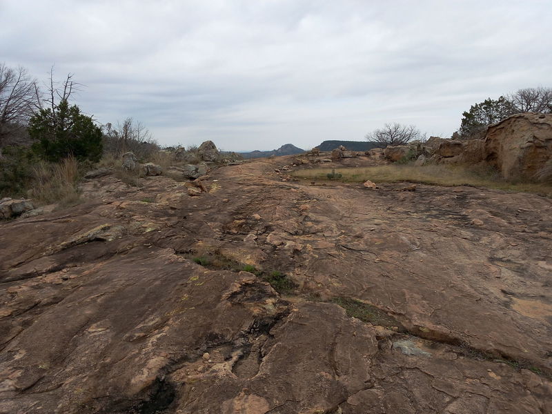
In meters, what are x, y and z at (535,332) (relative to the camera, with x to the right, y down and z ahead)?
(2.07, 1.00, 2.32)

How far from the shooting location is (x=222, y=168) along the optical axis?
1205 centimetres

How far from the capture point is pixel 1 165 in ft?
28.6

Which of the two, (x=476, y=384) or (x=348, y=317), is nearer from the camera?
(x=476, y=384)

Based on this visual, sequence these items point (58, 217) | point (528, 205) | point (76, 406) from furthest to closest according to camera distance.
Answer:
point (528, 205), point (58, 217), point (76, 406)

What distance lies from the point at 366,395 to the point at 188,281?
75.0 inches

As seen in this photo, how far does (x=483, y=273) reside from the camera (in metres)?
3.23

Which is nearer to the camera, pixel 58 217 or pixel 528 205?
pixel 58 217

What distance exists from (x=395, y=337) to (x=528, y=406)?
827mm

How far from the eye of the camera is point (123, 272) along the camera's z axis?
3.18 metres

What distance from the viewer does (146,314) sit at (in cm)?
247

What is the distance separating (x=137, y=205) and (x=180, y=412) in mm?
4151

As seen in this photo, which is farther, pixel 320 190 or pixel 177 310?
pixel 320 190

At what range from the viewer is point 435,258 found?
3.59 meters

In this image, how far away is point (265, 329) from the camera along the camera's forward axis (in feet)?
7.77

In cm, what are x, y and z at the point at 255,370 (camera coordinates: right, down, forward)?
(-14, 111, 196)

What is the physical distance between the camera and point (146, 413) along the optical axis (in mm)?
1658

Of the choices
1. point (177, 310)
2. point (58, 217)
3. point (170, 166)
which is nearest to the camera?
point (177, 310)

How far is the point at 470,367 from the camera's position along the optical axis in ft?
6.52

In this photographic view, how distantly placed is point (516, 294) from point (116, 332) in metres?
3.66

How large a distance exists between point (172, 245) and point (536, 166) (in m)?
9.19

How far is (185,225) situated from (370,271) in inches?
114

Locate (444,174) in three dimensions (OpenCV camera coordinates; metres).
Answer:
(5.42, -1.03, 9.33)
